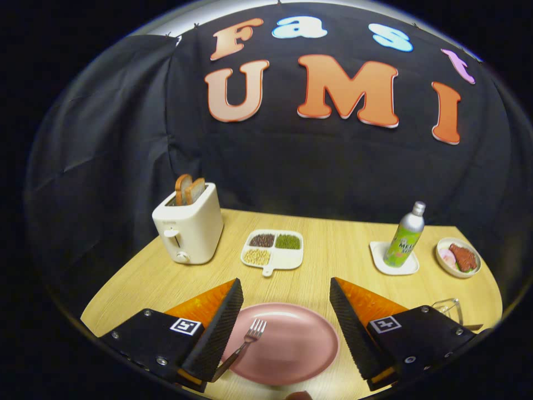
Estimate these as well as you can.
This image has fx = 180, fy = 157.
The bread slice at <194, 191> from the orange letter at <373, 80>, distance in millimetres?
~714 millimeters
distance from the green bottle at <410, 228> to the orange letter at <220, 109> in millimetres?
~805 millimeters
